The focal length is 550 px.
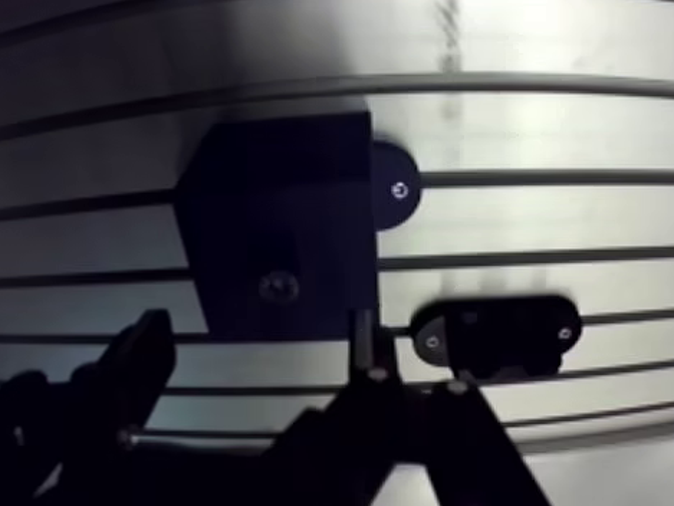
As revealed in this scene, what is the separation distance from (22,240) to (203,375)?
5.81 inches

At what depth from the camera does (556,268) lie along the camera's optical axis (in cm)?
29.4

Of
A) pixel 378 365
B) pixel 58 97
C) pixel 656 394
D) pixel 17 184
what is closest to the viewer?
pixel 378 365

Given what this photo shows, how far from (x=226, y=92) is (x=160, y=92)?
1.25 inches

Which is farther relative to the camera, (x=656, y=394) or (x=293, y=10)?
(x=656, y=394)

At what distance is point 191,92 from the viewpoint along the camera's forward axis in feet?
0.82

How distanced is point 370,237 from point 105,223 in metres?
0.17

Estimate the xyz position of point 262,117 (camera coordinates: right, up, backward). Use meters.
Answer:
(-0.035, 0.063, -0.248)

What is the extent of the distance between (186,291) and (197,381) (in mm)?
80

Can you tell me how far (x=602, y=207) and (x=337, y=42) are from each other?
16.2 cm

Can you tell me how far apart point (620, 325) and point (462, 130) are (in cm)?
17.5

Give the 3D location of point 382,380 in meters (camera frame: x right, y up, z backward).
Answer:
(0.010, -0.029, -0.124)

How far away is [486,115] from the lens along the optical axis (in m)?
0.24

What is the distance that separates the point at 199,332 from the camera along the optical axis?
1.102ft

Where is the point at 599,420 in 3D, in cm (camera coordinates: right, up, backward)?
(20.2, -12.8, -37.5)

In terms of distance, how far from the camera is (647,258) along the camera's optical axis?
0.946 ft

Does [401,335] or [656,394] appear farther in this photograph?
[656,394]

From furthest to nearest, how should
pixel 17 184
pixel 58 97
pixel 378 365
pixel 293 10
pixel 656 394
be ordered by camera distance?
pixel 656 394
pixel 17 184
pixel 58 97
pixel 293 10
pixel 378 365

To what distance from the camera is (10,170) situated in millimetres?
268

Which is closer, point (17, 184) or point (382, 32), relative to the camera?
point (382, 32)

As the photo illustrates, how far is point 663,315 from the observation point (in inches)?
12.45

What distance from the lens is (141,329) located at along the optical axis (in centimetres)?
15.3

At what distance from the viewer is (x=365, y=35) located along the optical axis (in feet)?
0.74
